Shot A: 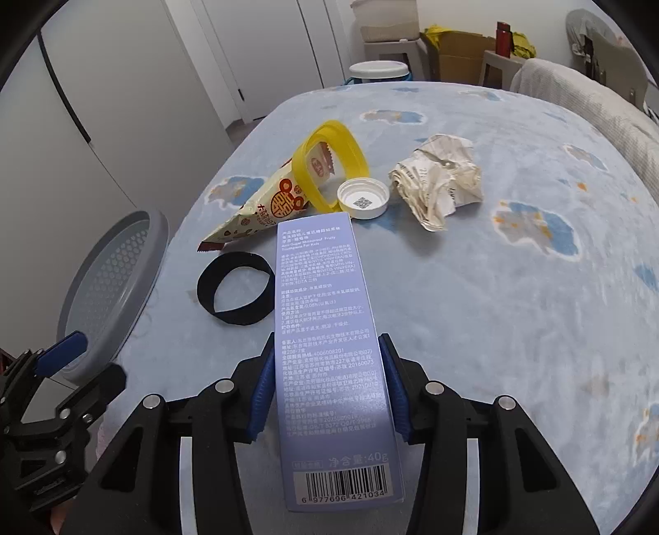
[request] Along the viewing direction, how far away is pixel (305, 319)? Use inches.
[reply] 4.3
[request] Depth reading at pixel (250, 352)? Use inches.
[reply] 5.8
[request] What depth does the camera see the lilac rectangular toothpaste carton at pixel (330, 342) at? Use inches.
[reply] 4.0
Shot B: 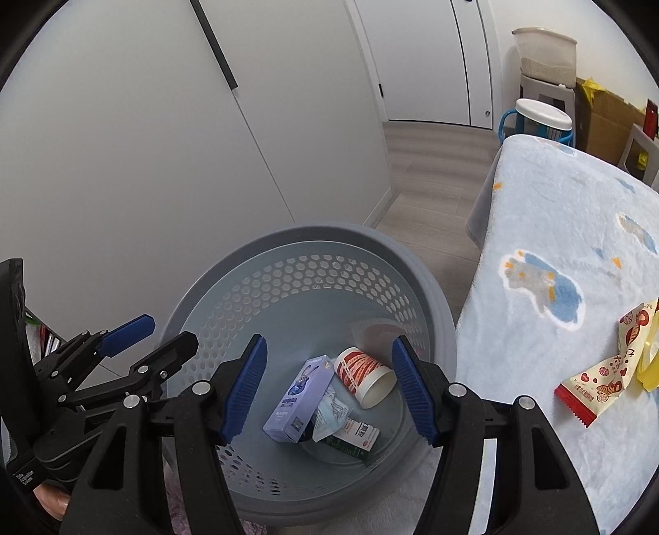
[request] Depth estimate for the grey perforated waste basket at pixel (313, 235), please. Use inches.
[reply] 10.0
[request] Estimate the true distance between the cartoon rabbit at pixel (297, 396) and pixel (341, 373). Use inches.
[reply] 3.0
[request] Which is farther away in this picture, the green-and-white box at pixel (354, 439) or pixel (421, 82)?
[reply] pixel (421, 82)
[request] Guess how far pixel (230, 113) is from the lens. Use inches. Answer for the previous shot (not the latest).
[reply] 62.2
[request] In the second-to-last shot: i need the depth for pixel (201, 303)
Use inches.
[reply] 6.4
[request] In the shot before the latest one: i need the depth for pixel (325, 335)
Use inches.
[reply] 4.1
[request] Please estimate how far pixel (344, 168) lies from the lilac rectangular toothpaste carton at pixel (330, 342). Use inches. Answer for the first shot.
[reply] 6.2
